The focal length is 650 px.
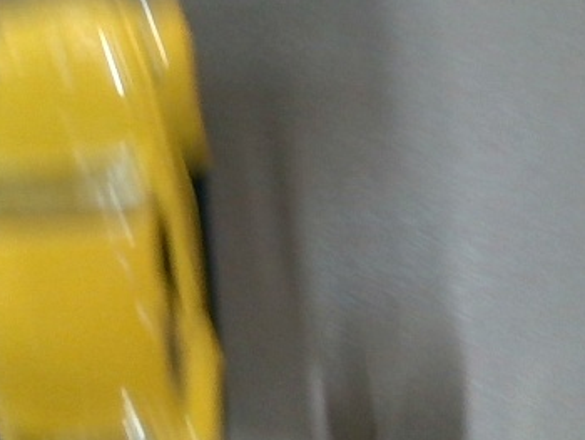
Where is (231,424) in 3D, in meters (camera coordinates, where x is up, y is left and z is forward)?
(-0.047, 0.014, 0.146)

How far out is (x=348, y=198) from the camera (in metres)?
0.14

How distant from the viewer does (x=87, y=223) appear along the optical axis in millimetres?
104

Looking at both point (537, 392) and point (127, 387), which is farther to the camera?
point (537, 392)

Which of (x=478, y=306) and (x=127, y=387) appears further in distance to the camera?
(x=478, y=306)

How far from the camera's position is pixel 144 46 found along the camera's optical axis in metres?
0.11

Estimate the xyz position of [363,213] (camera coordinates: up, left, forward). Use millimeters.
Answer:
(1, -15, 140)

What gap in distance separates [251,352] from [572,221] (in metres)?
0.07

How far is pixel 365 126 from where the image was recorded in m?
0.14

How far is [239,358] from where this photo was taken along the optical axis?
14.4cm

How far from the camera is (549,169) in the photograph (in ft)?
0.46

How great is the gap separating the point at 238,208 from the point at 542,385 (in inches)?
3.07

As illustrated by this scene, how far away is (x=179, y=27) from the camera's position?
0.400 ft

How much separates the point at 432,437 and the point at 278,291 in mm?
48

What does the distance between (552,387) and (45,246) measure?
0.11 meters

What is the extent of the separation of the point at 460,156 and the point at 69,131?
8.0 cm

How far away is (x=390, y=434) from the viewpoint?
147 mm

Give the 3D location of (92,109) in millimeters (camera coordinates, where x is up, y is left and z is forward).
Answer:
(18, 33, 103)

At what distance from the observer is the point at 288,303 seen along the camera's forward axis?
5.62 inches

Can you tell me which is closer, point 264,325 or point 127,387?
point 127,387

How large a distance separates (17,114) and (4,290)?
29 millimetres
